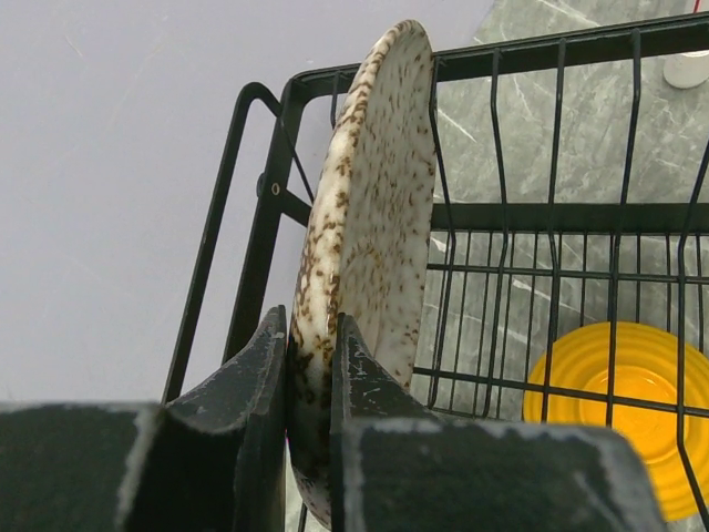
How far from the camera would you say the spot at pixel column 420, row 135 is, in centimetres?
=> Looks like 19.4 cm.
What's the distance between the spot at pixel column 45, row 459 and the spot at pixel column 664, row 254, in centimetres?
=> Around 42.1 cm.
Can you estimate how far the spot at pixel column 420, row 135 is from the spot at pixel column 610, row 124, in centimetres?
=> Best guess: 29.7 cm.
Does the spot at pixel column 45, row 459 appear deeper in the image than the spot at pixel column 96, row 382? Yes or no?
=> no
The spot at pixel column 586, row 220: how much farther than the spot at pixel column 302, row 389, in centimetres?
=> 23.9 cm.
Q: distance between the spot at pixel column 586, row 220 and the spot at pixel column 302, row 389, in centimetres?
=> Around 30.5 cm, point to point.
